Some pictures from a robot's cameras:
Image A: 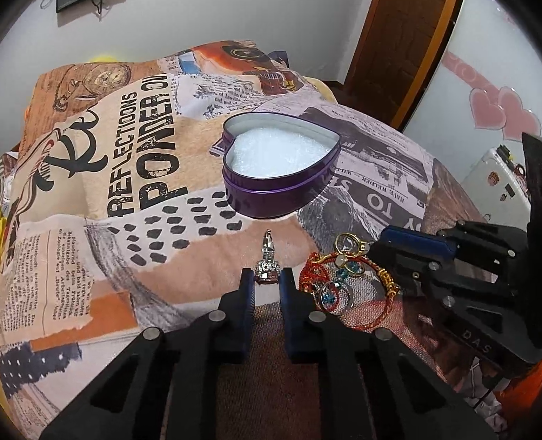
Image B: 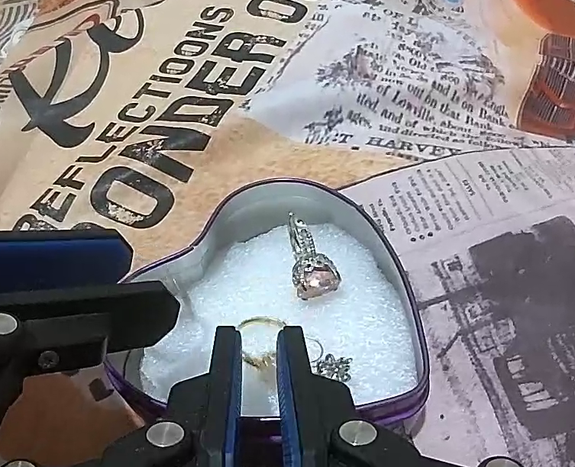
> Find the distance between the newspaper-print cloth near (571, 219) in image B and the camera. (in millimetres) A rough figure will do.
189
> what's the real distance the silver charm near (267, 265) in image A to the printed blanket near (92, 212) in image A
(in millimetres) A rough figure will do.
142
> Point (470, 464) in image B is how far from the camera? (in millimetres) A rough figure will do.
127
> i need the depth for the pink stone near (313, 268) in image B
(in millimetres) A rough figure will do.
160
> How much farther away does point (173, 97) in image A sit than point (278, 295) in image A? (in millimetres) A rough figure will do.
110
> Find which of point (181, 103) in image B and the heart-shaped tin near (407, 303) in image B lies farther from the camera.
point (181, 103) in image B
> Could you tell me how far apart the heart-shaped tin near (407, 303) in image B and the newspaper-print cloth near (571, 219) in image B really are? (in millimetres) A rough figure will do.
112
